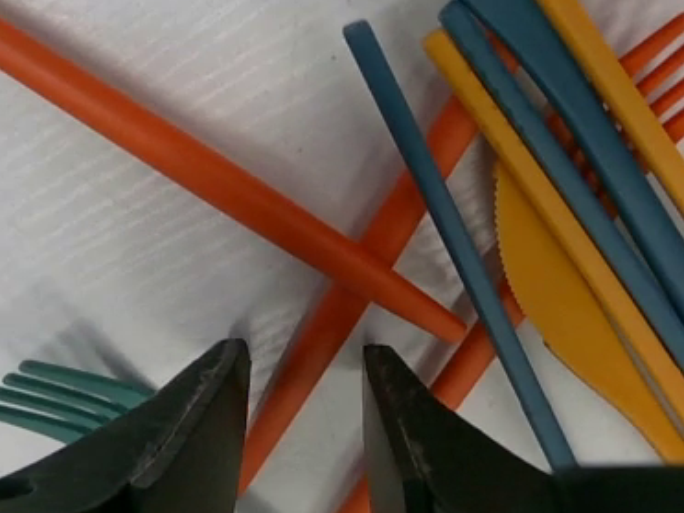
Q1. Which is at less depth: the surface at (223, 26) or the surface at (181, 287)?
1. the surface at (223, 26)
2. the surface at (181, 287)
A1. 1

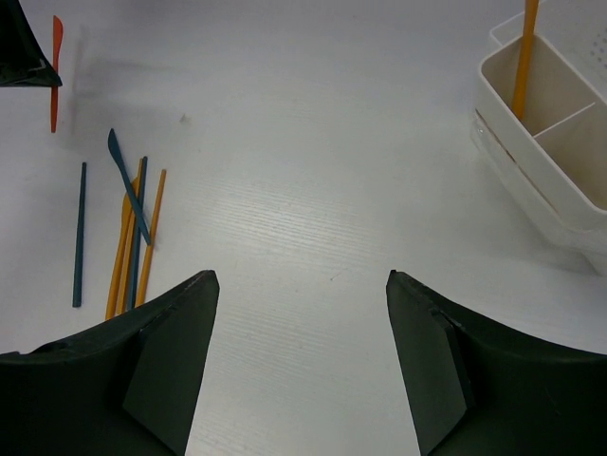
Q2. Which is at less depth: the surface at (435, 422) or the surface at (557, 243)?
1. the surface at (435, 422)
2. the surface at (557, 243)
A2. 1

